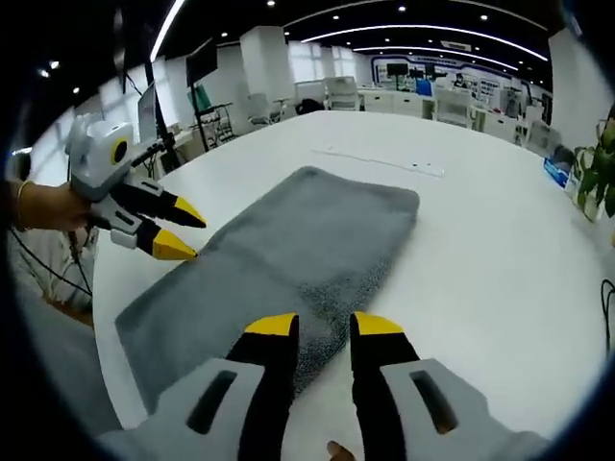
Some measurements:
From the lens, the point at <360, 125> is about 64.3 cm away.
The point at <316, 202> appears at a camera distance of 25.7 cm.
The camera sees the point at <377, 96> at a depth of 226.6 cm.
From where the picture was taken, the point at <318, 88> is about 246.0 cm away.
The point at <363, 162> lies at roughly 38.1 cm from the camera.
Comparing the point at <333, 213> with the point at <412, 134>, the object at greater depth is the point at <412, 134>.
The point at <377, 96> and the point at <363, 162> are 257.3 cm apart.
